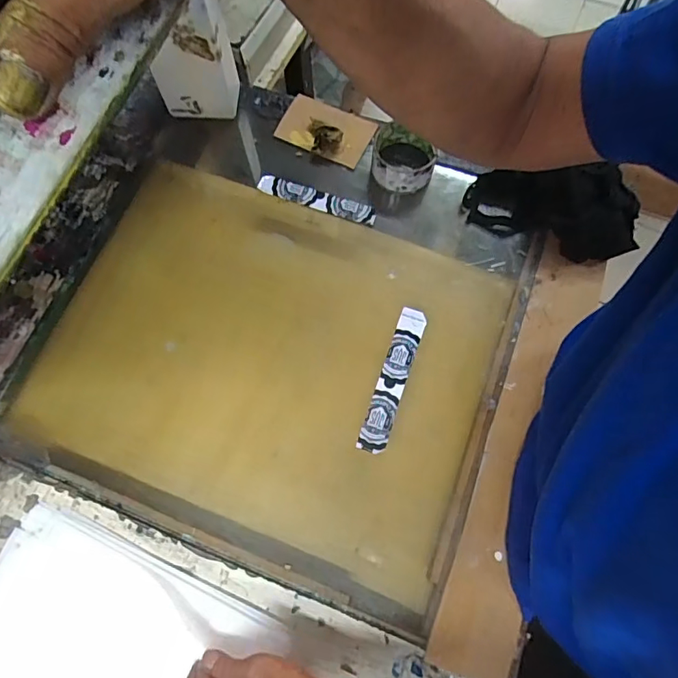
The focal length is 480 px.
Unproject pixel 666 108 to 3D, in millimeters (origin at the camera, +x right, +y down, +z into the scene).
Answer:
(170, -120, 250)

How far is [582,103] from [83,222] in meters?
0.565

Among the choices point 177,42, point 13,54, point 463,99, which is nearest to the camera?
point 13,54

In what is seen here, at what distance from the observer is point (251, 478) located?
1.838 ft

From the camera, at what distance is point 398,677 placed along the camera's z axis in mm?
473

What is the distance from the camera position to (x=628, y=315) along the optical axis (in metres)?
0.314

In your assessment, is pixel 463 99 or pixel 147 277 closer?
pixel 463 99

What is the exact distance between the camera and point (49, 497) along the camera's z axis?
512mm

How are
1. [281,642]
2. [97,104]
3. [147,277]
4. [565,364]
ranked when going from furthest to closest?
1. [147,277]
2. [281,642]
3. [565,364]
4. [97,104]

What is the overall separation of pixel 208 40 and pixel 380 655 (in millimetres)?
666

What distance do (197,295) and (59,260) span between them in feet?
0.569

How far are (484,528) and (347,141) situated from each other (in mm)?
491

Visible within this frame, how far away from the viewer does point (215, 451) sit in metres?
0.561

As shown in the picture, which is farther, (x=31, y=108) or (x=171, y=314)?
(x=171, y=314)

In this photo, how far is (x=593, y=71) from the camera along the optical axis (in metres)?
0.271

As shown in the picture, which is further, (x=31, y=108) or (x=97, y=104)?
(x=97, y=104)

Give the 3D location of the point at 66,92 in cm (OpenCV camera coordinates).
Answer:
(-9.6, -8.7, 16.3)

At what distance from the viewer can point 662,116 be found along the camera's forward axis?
0.830ft

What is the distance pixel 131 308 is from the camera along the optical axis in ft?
1.936

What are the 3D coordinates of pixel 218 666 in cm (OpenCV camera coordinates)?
(-10.5, 28.4, 43.6)

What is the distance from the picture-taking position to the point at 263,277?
2.029 feet

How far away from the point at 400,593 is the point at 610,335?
35.2 centimetres

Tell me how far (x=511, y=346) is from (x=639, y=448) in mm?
319
